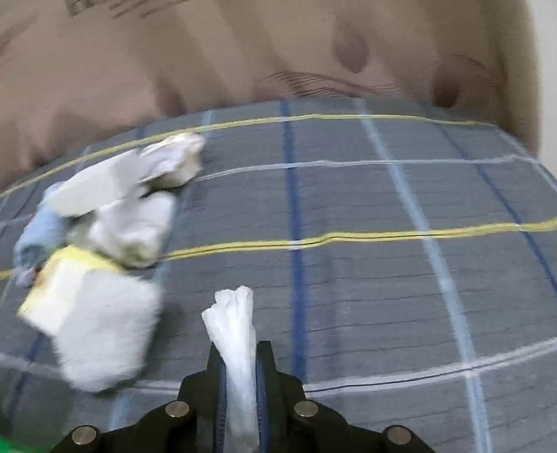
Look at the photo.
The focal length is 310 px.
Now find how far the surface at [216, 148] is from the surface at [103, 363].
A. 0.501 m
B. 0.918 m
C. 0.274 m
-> C. 0.274 m
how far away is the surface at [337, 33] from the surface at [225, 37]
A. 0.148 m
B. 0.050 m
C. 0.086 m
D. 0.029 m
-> A. 0.148 m
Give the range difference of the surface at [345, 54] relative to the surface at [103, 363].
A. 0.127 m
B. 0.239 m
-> B. 0.239 m
